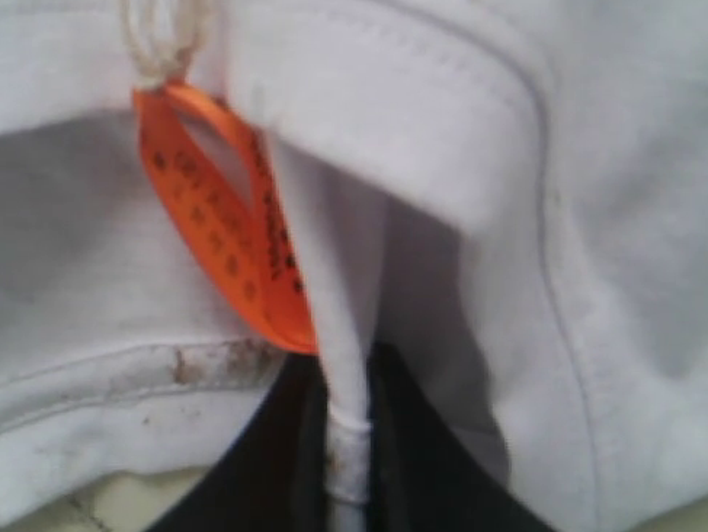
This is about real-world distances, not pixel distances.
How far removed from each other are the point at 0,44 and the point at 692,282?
117 millimetres

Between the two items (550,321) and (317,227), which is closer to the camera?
(317,227)

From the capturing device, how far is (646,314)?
5.04 inches

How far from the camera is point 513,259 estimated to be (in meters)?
0.12

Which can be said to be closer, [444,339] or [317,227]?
[317,227]

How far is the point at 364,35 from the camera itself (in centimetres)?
8.8

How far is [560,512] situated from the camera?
0.13 m

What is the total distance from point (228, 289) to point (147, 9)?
1.70 inches

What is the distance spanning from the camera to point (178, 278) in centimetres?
12.3

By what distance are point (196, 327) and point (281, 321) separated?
1.02 inches

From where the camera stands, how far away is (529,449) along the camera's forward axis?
127 millimetres

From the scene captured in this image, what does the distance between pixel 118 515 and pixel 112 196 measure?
0.06m

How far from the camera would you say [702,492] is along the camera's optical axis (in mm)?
133

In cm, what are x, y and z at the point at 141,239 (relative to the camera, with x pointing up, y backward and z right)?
(0.5, -12.1, -3.6)

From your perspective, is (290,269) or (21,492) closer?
(290,269)

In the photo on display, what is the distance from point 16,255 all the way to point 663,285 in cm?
11.0

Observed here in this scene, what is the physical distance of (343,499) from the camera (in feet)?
0.31

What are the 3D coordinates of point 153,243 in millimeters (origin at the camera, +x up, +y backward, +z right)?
(4, -121, -34)

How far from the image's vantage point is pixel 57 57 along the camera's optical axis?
0.10 m

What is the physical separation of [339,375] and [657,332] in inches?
2.48

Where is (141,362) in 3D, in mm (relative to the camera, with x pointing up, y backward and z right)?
(-17, -127, -37)
